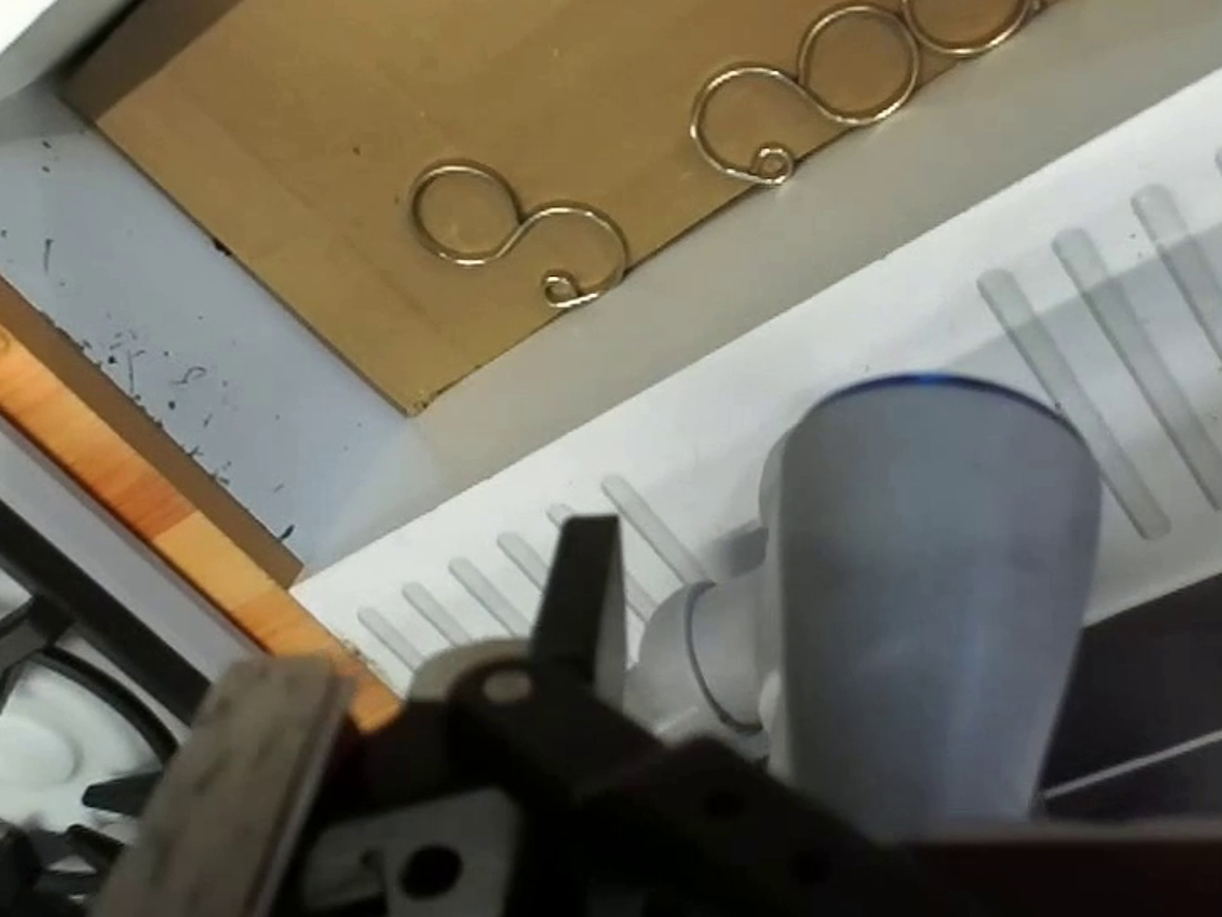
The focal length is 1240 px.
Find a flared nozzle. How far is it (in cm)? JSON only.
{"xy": [925, 588], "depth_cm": 23.5}
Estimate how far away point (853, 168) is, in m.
0.34
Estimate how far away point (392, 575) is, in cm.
34.9
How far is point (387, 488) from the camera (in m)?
0.38
